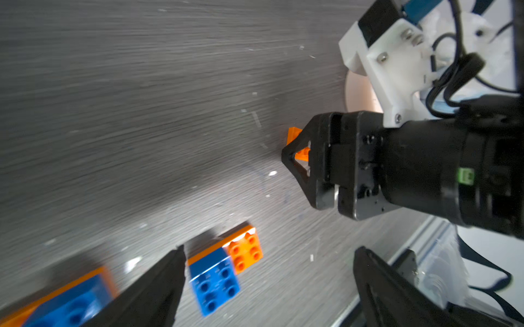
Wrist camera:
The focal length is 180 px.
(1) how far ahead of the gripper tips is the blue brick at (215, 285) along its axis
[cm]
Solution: 2.2cm
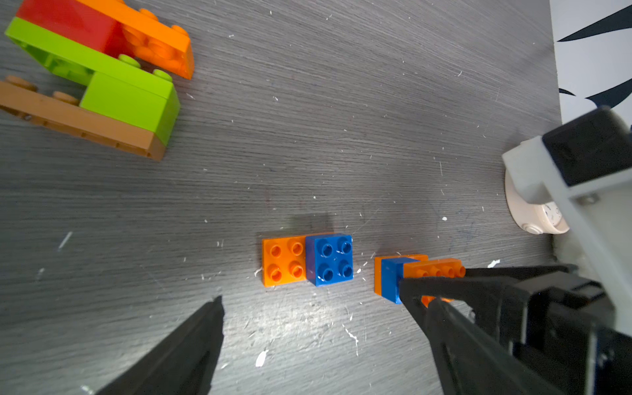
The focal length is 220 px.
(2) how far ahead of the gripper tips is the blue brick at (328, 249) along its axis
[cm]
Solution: 6.3cm
